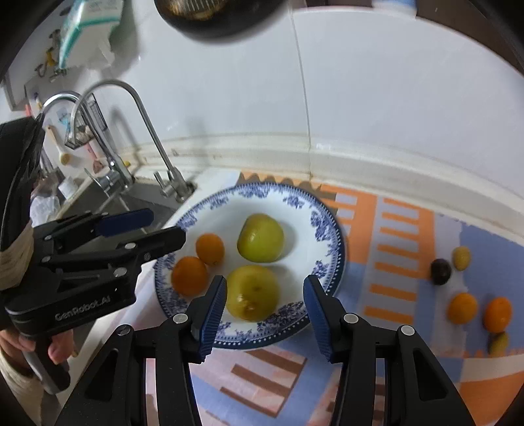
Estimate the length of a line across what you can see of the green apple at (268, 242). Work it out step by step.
Actual span ≈ 4.4 cm
Opposite edges: (241, 230), (283, 249)
Apparent span = √((283 - 241)² + (249 - 230)²) = 46 px
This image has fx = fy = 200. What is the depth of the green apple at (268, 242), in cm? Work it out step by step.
Depth = focal length · actual span / apparent span = 200 · 4.4 / 46 = 19.1 cm
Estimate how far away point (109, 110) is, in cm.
40.8
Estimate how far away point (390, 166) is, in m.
0.226
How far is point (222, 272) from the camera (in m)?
0.212
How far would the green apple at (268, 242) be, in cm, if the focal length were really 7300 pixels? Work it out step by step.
Depth = focal length · actual span / apparent span = 7300 · 4.4 / 46 = 698.3 cm
